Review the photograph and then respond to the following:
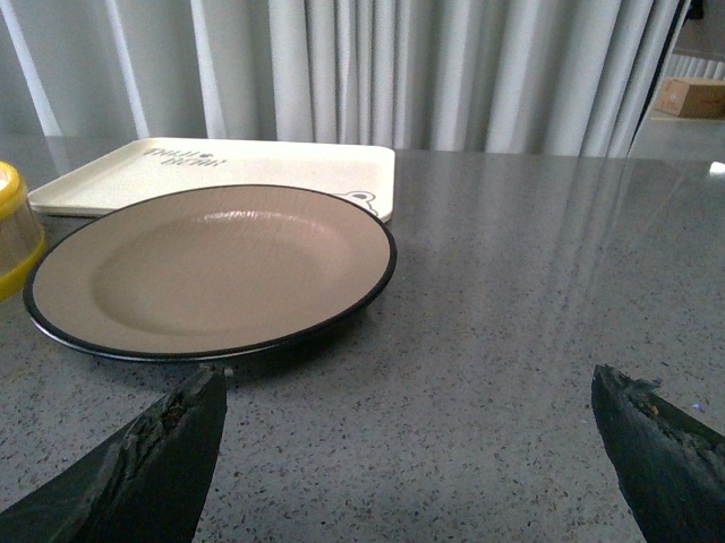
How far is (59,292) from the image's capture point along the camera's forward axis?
253 mm

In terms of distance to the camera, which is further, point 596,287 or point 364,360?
point 596,287

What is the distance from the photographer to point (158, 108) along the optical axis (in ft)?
2.309

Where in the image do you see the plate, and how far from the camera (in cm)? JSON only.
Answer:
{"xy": [215, 265], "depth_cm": 33.3}

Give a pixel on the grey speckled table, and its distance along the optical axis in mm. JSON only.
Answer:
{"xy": [532, 273], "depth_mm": 375}

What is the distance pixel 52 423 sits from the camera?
22.9cm

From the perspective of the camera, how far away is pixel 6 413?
9.26 inches

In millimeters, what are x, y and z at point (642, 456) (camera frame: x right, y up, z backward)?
(52, -34, -83)

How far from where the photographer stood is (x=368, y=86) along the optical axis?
666 millimetres

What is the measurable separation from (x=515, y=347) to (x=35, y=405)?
0.916 ft

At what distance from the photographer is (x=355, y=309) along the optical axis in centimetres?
23.9

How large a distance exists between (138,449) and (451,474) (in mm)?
169

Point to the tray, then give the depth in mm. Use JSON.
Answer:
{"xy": [282, 174], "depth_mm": 579}

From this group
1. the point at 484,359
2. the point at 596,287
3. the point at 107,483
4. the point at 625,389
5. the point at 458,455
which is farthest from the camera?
the point at 596,287

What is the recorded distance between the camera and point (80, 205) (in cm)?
45.8

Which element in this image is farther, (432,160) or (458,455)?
(432,160)

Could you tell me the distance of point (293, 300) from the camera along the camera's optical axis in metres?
0.304

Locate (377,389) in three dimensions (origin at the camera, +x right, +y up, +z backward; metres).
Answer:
(0.008, -0.063, -0.253)

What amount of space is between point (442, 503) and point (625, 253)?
0.318 m

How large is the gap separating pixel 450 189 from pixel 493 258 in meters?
0.181
